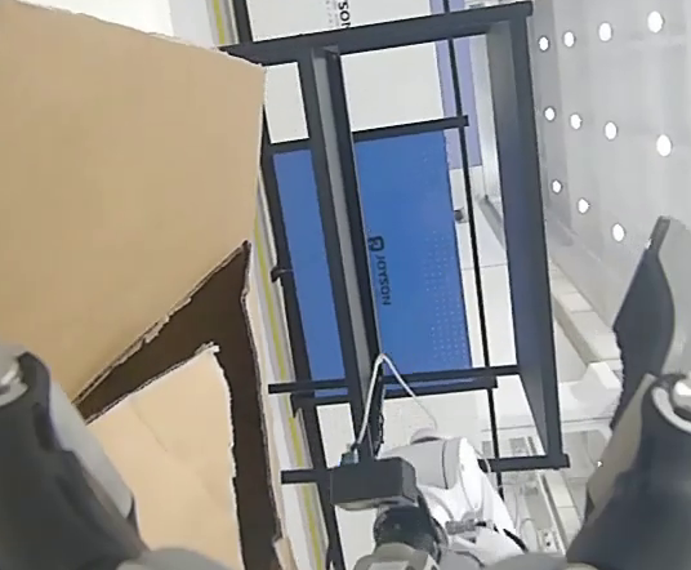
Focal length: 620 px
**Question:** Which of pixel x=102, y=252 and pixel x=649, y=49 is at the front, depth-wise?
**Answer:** Pixel x=102, y=252 sits closer.

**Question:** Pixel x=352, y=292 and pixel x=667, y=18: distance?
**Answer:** Just about 571 cm.

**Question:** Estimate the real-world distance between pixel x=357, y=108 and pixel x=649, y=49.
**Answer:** Around 409 cm.

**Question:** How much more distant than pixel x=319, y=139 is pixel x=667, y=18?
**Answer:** Pixel x=667, y=18 sits 436 cm further back.

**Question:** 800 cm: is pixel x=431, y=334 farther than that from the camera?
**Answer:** nope

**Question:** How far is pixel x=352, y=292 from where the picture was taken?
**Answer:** It's roughly 112 cm from the lens.

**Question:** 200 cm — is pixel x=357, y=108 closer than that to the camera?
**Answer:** nope

